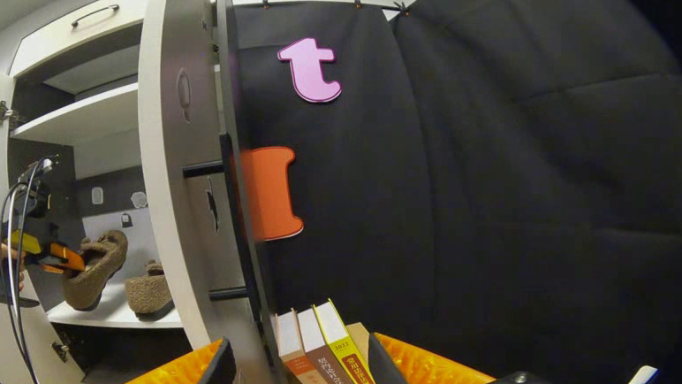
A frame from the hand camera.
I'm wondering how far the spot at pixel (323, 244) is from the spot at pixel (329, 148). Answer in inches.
Measured in 3D, the distance from the spot at pixel (329, 148) to the spot at pixel (323, 244) is 13.9 in.
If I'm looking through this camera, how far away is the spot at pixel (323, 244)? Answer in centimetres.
The depth of the spot at pixel (323, 244) is 89.6 cm.
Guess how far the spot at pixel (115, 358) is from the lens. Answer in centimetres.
The distance between the lens and the spot at pixel (115, 358) is 41.8 cm.
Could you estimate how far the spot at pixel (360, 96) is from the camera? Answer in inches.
The spot at pixel (360, 96) sits 36.5 in from the camera.
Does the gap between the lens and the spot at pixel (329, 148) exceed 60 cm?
Yes
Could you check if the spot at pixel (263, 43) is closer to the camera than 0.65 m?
No
